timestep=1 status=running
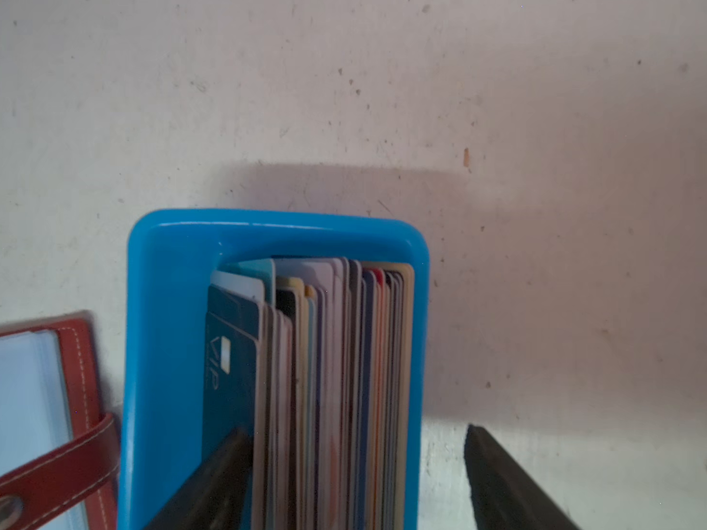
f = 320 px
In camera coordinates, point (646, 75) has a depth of 131 mm.
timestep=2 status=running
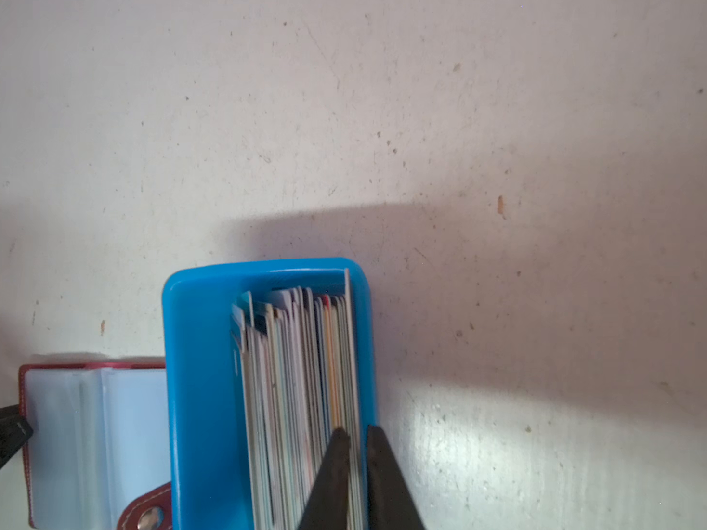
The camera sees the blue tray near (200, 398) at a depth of 131 mm.
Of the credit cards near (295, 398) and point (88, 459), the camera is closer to the credit cards near (295, 398).
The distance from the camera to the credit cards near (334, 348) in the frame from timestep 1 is 96 mm.
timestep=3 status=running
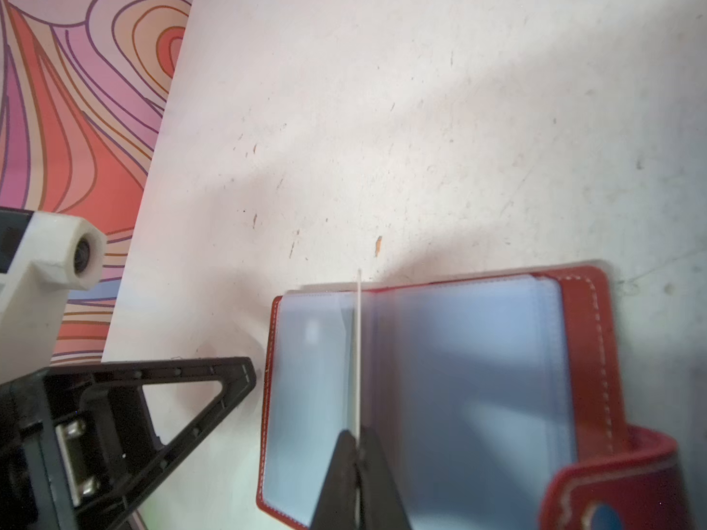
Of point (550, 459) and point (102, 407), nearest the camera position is point (550, 459).
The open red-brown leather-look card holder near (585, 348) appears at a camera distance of 94 mm.
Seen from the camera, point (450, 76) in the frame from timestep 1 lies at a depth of 136 mm.
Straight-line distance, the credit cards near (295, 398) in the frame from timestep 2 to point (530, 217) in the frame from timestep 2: 118 mm.
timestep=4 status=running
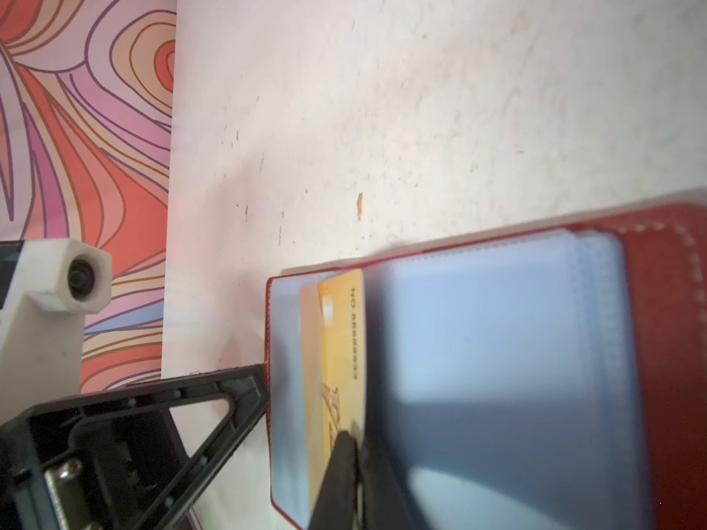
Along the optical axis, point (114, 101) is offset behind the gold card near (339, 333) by 390 mm.
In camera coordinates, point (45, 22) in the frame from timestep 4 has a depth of 450 mm.
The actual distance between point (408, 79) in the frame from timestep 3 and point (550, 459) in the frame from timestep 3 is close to 163 mm.
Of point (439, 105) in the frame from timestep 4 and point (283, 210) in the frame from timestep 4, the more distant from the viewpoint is point (283, 210) in the frame from timestep 4.
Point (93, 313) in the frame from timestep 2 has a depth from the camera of 214 mm.
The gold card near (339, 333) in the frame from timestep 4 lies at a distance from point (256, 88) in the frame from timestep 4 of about 182 mm.
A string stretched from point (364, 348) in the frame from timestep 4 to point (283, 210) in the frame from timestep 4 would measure 103 mm.
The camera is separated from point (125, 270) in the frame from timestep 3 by 449 mm.
